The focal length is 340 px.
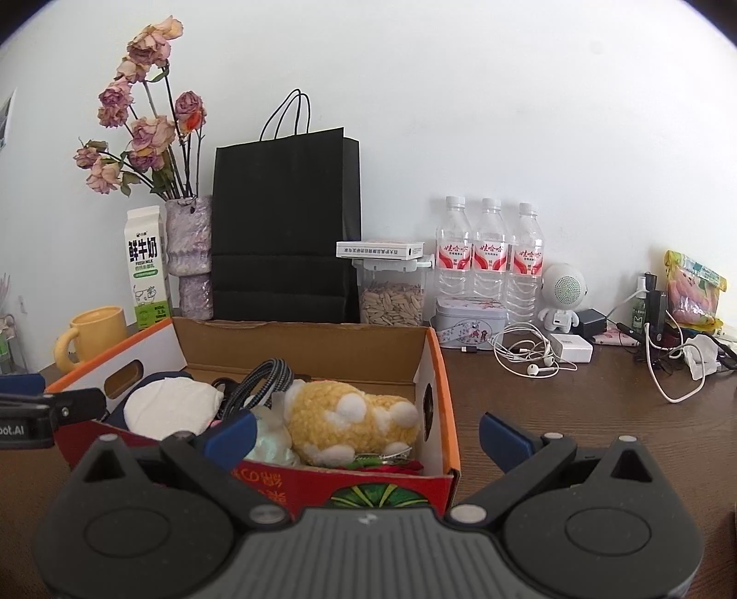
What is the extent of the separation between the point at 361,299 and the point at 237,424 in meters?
0.43

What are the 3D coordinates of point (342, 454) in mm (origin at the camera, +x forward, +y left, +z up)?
(207, 17, -76)

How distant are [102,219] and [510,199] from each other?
102.5 centimetres

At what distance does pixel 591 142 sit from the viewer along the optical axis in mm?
461

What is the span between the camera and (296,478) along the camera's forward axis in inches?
6.26

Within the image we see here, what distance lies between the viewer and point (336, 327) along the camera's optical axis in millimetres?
370

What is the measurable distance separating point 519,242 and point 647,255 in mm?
299

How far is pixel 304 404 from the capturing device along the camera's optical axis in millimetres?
219

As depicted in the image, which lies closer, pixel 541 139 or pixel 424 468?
pixel 424 468

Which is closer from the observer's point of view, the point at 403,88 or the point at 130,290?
the point at 403,88

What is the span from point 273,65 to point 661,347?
35.70 inches

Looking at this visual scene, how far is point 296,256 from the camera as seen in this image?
0.53 meters

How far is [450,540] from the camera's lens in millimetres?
48

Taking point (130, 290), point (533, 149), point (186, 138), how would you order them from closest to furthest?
point (186, 138) → point (533, 149) → point (130, 290)

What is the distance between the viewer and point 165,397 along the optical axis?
0.850 ft

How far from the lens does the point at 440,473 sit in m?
0.17

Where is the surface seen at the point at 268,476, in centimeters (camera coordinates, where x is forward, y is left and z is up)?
(16.1, 5.2, -7.4)

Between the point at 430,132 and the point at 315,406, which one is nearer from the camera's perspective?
the point at 315,406

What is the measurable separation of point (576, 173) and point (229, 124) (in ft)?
2.26

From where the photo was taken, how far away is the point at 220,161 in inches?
19.95

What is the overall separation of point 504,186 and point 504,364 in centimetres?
31.4

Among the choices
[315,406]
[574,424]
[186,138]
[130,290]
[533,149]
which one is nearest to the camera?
[315,406]

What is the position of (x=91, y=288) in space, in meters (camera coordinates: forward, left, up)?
(0.795, 0.861, 0.138)
